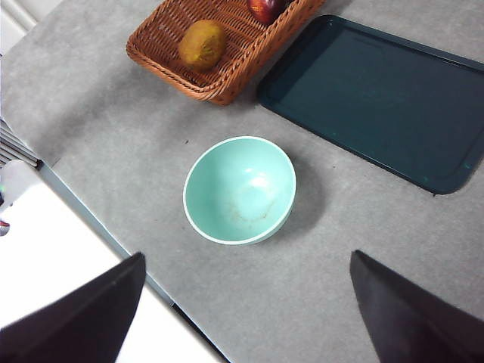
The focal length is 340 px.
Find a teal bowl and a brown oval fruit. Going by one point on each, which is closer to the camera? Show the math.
Teal bowl: pixel (240, 190), depth ≈ 39.9 cm
Brown oval fruit: pixel (202, 44), depth ≈ 44.8 cm
Compare the depths: 39.9 < 44.8
Closer: teal bowl
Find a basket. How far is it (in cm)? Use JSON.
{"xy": [220, 45], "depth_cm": 46.0}
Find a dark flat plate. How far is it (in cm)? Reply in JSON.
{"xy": [378, 94], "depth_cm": 40.2}
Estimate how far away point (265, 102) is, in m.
0.44
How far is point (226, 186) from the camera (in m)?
0.40
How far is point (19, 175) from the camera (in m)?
0.51
